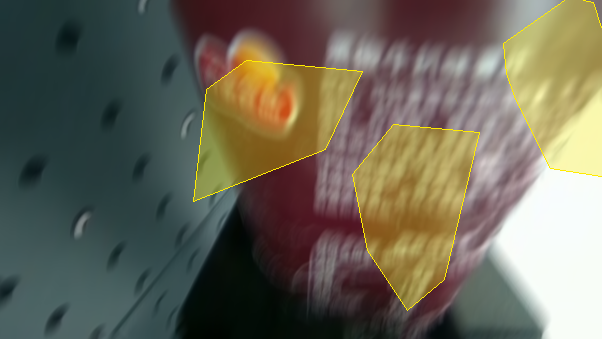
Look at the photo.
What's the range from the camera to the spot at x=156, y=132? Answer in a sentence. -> The spot at x=156, y=132 sits about 12.2 centimeters away.
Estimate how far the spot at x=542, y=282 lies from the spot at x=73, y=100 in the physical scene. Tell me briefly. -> roughly 27.1 centimeters
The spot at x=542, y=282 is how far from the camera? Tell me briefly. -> 22.5 centimeters.
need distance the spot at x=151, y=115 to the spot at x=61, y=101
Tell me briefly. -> About 3.1 centimeters, straight-line.
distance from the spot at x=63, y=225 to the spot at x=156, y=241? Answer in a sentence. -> It comes to 4.7 centimeters.
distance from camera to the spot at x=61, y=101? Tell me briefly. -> 8.8 centimeters, roughly.
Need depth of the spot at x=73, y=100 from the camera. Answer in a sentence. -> The depth is 9.1 centimeters.
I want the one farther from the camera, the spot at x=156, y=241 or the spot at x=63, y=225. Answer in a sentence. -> The spot at x=156, y=241 sits farther back.
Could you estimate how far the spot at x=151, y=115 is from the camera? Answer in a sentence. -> That's 11.7 centimeters.
